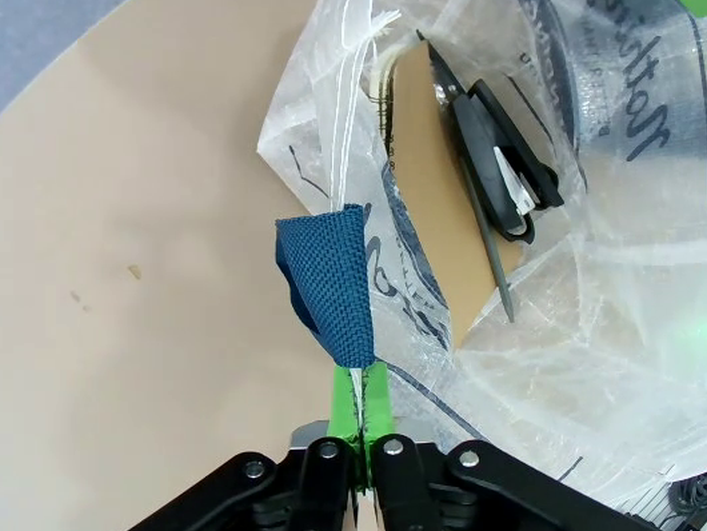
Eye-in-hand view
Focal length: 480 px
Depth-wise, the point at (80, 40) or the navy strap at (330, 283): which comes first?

navy strap at (330, 283)

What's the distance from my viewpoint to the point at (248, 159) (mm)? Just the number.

375

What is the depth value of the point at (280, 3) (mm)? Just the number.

365

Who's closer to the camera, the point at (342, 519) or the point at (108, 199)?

point at (342, 519)

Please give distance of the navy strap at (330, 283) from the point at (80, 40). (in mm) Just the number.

364

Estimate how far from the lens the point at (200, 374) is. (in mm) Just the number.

382

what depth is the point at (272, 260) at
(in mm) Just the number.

385

